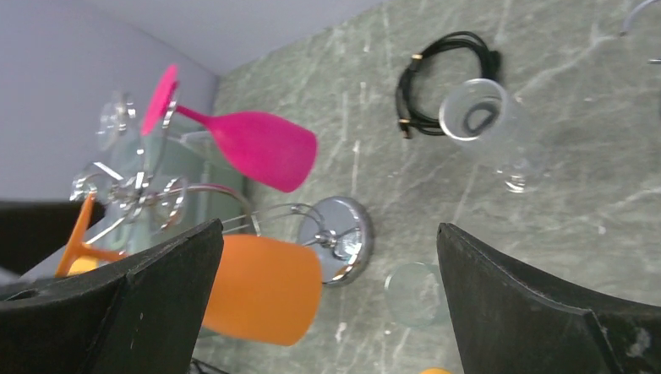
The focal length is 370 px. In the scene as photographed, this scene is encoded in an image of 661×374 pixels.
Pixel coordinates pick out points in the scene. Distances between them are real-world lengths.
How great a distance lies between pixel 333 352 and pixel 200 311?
0.483 meters

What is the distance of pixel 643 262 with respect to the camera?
350 millimetres

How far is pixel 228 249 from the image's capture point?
261 millimetres

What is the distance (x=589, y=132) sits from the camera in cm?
40.6

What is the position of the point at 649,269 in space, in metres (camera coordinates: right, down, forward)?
(0.312, 0.081, 0.346)

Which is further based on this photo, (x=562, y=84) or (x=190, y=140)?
(x=190, y=140)

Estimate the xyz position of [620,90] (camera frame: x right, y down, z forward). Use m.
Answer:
(0.326, -0.108, 0.395)

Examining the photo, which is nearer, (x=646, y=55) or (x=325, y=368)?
(x=646, y=55)

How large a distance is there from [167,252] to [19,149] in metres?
0.812

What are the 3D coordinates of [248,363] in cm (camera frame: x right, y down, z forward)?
(-14.9, 32.1, 67.3)

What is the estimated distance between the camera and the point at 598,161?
394mm

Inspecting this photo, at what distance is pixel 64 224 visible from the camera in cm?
25.9

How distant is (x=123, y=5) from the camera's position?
31.69 inches

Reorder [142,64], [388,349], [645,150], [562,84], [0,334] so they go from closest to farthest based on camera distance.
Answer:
[0,334] → [645,150] → [562,84] → [388,349] → [142,64]

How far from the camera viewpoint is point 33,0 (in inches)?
28.86

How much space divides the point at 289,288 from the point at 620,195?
0.358 meters

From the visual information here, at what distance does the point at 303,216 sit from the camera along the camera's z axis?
0.671 metres

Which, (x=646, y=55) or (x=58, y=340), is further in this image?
(x=646, y=55)

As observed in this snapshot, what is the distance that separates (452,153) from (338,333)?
1.049 ft

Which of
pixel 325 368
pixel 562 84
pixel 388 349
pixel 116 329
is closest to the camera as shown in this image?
pixel 116 329

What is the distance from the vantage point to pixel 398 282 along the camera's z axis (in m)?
0.514

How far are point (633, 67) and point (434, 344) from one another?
0.399 m

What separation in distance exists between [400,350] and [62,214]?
416 millimetres
